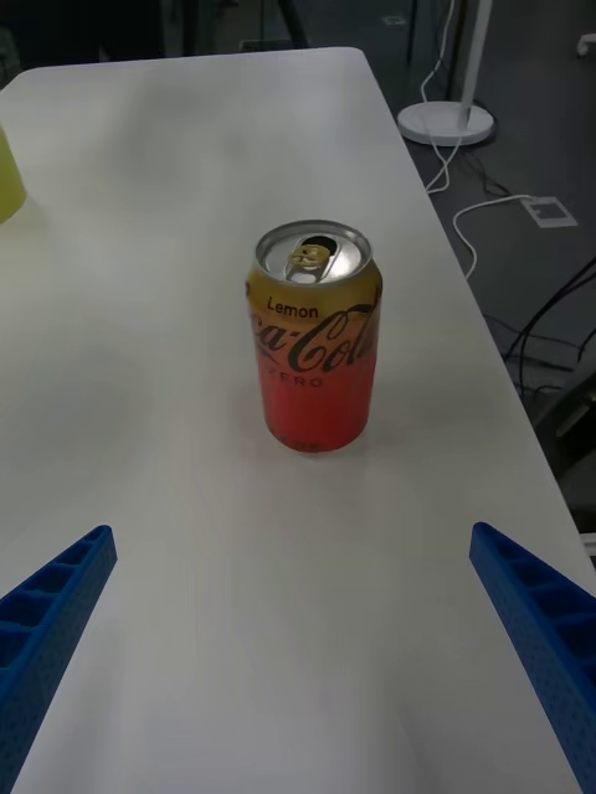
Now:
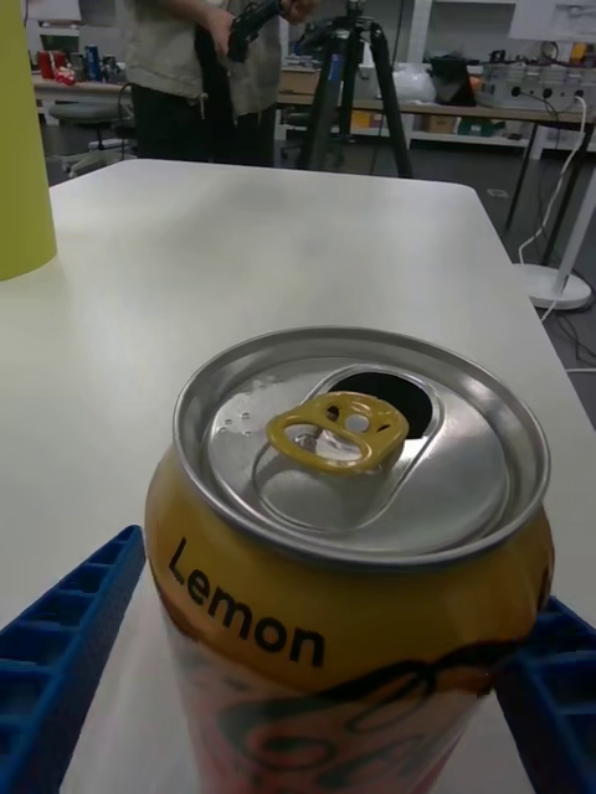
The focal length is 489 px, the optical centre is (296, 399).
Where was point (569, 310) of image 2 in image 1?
[474, 144]
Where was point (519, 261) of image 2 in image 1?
[422, 99]
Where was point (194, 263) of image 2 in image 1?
[147, 174]
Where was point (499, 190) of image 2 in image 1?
[395, 17]
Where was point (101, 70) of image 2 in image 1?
out of view
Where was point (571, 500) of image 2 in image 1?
[438, 289]
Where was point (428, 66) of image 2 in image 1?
out of view
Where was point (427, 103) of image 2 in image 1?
out of view
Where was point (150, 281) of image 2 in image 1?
[120, 196]
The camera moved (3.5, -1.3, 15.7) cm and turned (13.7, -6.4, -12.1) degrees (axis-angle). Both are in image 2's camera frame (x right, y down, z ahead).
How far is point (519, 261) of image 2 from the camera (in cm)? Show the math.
In image 1: (422, 99)
Lens distortion: small
Corrected for the turn = (422, 99) rotated by (-13.7, 6.4, 12.1) degrees = (511, 268)
Shift in x = 511 − 519 = -8 px, too small to triangulate
Depth ≈ 270.7 cm
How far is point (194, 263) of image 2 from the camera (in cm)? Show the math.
In image 1: (147, 174)
Lens distortion: small
Corrected for the turn = (147, 174) rotated by (-13.7, 6.4, 12.1) degrees = (247, 289)
Shift in x = 247 − 194 = 53 px
Pixels from centre = 247 − 296 = -49 px
Depth = (focal length × move right − pixels from centre × move ahead) ÷ shift = (489 × 3.5 − (-49) × 15.7) ÷ 53 = (1711.5 − (-769.3)) ÷ 53 = 2480.8 ÷ 53 = 46.8 cm
